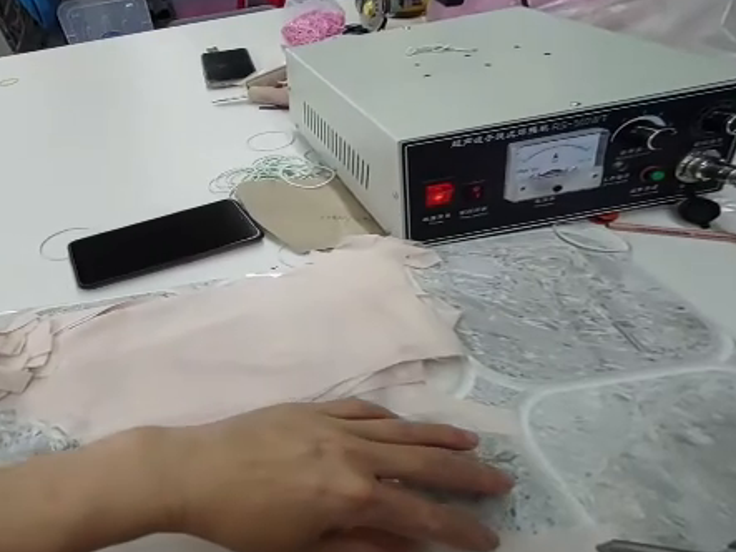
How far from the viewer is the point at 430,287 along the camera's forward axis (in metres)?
0.409

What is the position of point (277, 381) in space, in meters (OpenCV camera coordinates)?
(-0.058, 0.083, 0.324)

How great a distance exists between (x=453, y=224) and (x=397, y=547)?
0.276m

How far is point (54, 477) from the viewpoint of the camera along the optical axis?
0.190 meters

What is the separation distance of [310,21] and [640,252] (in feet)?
2.201

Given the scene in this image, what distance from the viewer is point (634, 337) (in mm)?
399

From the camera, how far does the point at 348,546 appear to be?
24.2 centimetres

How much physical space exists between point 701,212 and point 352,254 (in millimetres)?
273

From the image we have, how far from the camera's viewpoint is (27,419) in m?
0.292

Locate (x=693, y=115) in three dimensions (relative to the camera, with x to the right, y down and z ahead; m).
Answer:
(0.223, -0.161, 0.458)

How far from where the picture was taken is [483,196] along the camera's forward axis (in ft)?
1.394

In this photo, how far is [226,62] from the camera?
2.525 feet

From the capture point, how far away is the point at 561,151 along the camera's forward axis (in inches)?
16.73

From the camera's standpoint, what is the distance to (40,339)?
32.4cm

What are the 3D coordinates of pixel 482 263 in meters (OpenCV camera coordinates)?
(0.075, -0.016, 0.435)
